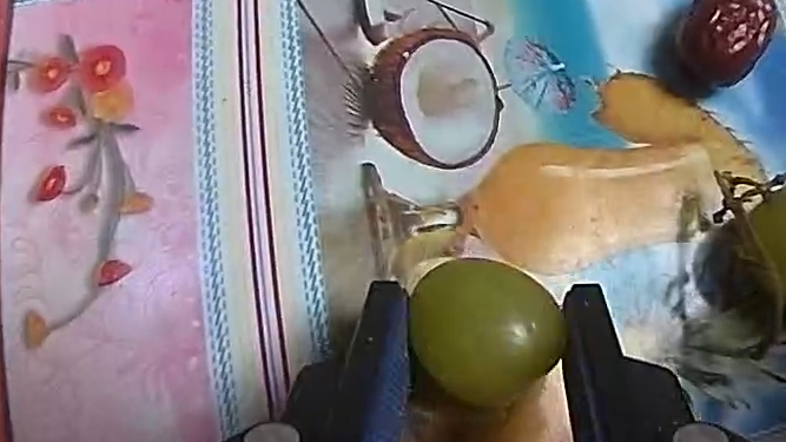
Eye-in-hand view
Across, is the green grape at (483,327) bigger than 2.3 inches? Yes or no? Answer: no
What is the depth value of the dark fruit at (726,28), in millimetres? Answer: That's 156 millimetres.
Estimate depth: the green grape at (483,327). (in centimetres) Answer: About 11.2 centimetres.
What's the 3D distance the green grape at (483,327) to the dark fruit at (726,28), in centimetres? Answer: It's about 8.7 centimetres.
